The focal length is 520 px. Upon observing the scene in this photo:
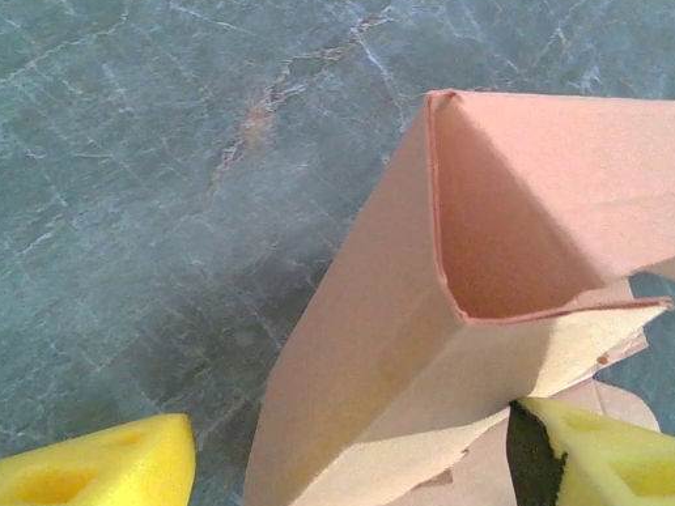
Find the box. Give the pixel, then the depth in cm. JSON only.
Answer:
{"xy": [546, 194], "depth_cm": 7.1}

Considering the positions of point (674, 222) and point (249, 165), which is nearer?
point (674, 222)

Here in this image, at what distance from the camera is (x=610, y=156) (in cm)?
8.6

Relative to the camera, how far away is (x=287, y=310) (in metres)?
0.160

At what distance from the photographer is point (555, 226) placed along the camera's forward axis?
68 millimetres

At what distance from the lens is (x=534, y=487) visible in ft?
0.270

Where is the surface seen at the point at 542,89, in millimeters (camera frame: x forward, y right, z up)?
(253, 103, 82)

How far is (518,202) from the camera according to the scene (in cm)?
7.1

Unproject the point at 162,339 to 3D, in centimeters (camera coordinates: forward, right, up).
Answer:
(14.0, -4.7, -2.3)

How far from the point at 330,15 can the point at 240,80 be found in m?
0.052

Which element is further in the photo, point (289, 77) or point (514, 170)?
point (289, 77)

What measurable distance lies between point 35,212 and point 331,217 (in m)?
0.087

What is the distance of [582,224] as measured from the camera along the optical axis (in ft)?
0.229

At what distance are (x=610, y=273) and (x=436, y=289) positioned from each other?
0.023 meters

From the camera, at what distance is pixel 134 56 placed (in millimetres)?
151

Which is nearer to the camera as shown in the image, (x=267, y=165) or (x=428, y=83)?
(x=267, y=165)

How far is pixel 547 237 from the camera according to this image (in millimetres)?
69

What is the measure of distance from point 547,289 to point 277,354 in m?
0.101
